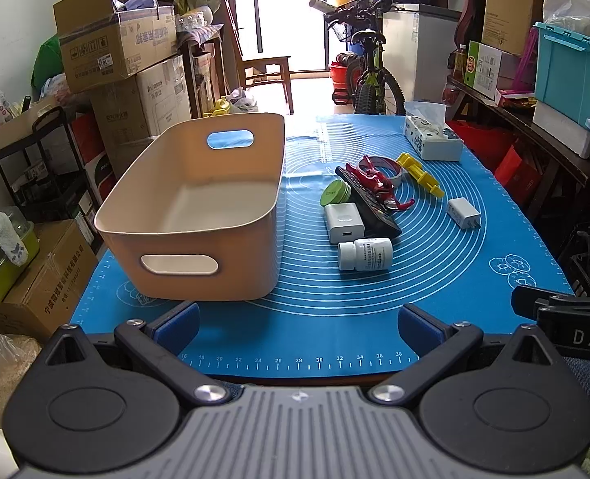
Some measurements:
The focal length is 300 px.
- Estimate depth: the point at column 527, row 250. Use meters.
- 0.352 meters
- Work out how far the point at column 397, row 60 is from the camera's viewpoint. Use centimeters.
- 155.4 centimeters
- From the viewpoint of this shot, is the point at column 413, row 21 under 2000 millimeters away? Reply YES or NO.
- YES
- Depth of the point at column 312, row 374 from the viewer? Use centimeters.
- 26.2 centimeters
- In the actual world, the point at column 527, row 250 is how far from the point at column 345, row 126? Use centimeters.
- 49.4 centimeters
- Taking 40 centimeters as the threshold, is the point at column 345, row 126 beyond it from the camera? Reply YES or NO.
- YES
